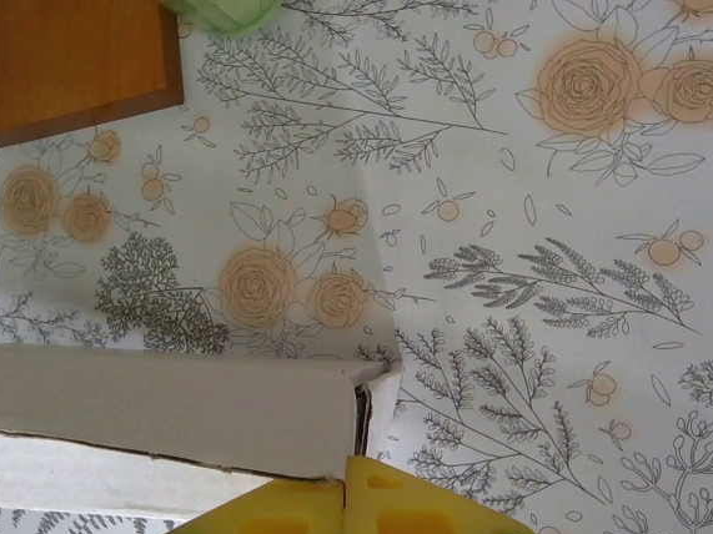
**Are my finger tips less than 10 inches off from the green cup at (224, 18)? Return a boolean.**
true

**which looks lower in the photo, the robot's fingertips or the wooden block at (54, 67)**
the robot's fingertips

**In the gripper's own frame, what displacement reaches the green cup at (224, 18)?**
left: 2.1 inches, up: 3.7 inches, forward: 7.5 inches

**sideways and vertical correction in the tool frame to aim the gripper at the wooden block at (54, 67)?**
left: 5.7 inches, up: 2.9 inches

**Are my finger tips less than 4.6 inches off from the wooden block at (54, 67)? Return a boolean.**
false

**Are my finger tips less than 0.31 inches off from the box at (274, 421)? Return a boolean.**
false

